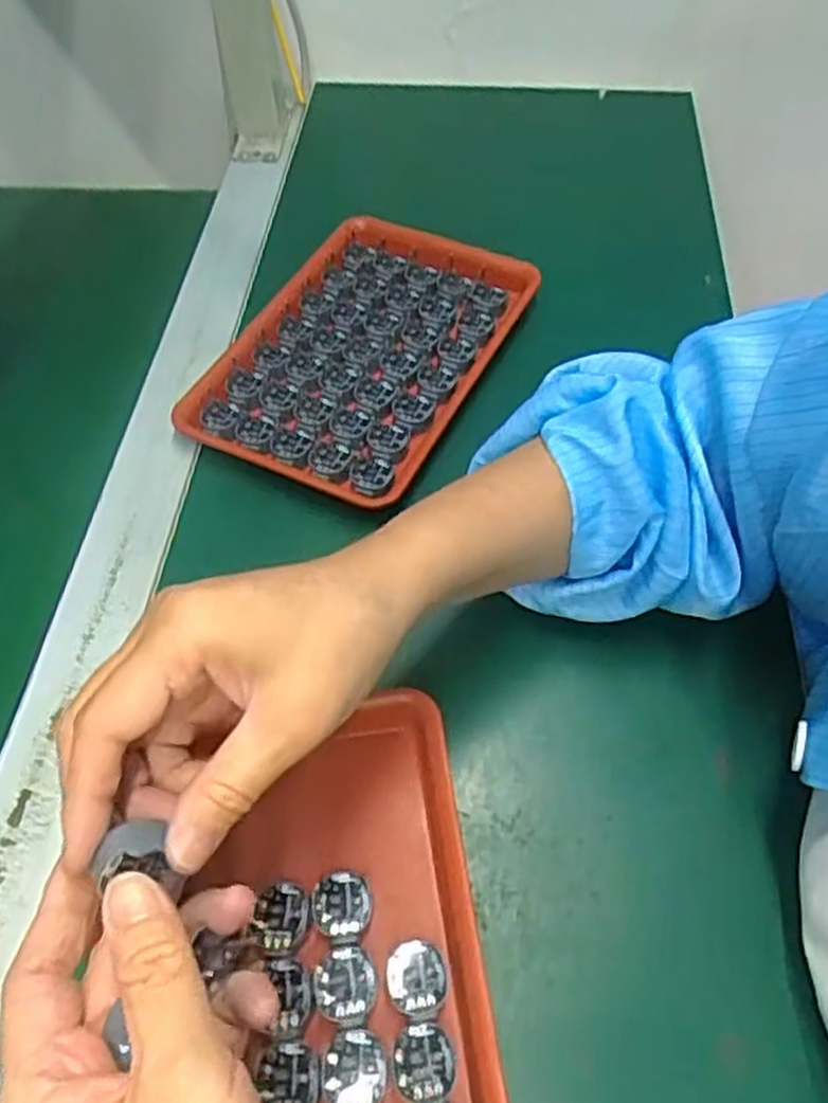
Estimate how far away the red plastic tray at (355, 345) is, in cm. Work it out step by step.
Endpoints: (426, 231), (270, 472)
Actual size ≈ 18.8 cm
Size in the image = √((426 - 270)² + (472 - 231)²) = 287 px
Focal length ≈ 810 px
Distance from the camera = focal length · actual size / size in the image = 810 · 18.8 / 287 = 53.1 cm
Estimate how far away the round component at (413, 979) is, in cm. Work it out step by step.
Endpoints: (415, 938), (415, 1021)
Actual size ≈ 3.4 cm
Size in the image = 1021 - 938 = 83 px
Distance from the camera = focal length · actual size / size in the image = 810 · 3.4 / 83 = 33.2 cm
